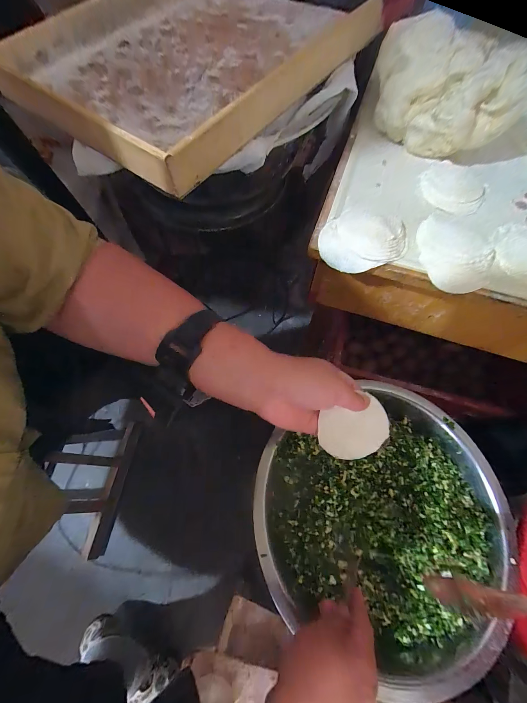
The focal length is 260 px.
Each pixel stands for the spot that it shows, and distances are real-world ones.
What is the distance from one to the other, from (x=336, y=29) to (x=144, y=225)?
2.143 feet

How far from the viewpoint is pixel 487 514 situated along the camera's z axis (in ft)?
1.196

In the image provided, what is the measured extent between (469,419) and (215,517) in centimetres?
66.1

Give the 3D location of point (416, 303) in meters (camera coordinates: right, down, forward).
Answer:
(0.224, -0.070, 0.375)

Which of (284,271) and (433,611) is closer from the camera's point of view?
(433,611)

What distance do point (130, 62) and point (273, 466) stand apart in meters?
0.651

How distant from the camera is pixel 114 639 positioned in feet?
1.718

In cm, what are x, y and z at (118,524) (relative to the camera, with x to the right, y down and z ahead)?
(-38.5, 45.8, 67.6)

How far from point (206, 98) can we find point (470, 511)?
68.7 centimetres

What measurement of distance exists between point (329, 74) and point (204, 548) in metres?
0.972

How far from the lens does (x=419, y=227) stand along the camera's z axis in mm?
307

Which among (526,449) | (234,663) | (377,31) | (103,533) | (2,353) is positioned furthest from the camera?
(103,533)

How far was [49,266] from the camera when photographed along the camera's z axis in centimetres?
21.3

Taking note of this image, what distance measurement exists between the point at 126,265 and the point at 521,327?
1.632ft

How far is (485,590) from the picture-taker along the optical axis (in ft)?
0.698

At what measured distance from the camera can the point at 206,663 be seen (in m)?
0.293

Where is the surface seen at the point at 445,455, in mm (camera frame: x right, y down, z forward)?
(293, 168, 410)

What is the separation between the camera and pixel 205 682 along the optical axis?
28.1cm

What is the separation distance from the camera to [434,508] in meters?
0.352

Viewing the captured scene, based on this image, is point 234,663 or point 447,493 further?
point 447,493

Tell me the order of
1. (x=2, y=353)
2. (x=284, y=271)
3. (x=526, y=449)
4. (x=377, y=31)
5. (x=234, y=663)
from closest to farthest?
(x=2, y=353), (x=234, y=663), (x=377, y=31), (x=526, y=449), (x=284, y=271)

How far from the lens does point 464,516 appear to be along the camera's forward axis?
1.156 ft

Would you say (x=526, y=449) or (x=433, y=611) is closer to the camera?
(x=433, y=611)
